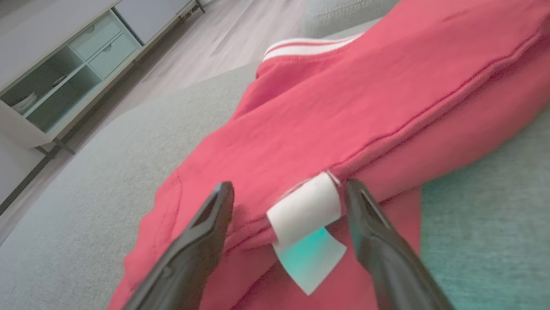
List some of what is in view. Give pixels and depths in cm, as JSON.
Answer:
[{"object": "white care label", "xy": [304, 212], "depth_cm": 9.7}]

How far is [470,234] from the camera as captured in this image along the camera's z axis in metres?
0.104

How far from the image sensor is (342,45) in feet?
0.592

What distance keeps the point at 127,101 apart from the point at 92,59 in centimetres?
33.6

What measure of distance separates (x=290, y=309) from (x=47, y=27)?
8.758 feet

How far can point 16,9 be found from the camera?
72.32 inches

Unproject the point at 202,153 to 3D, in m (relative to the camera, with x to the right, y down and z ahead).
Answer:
(-0.039, -0.001, 0.151)

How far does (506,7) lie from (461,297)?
0.419 ft

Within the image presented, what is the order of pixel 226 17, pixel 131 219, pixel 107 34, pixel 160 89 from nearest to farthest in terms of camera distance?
pixel 131 219
pixel 160 89
pixel 107 34
pixel 226 17

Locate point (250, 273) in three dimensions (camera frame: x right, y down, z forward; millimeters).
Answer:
(-10, 49, 113)

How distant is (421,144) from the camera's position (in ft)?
0.349

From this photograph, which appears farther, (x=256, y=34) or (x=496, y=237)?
(x=256, y=34)

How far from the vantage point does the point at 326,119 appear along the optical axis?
126 mm

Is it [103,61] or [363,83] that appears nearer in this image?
[363,83]

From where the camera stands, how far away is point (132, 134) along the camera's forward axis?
0.390m

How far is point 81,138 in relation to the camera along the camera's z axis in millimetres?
1899

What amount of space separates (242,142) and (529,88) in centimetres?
12.9

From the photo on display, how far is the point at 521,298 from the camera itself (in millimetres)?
85
